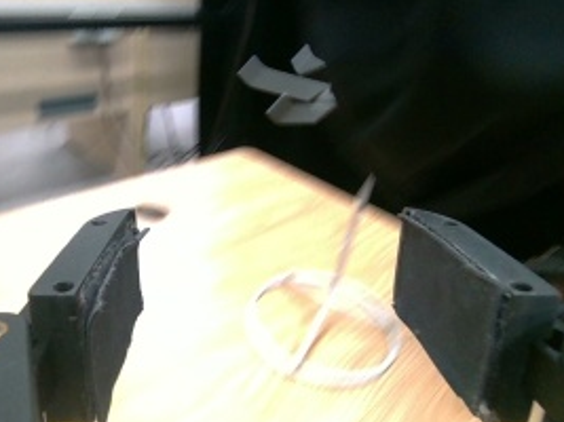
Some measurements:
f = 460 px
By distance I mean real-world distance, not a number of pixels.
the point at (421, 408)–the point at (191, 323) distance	0.2 metres
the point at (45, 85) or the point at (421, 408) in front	the point at (421, 408)
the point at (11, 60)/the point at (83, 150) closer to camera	the point at (11, 60)
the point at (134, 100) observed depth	1.6 metres
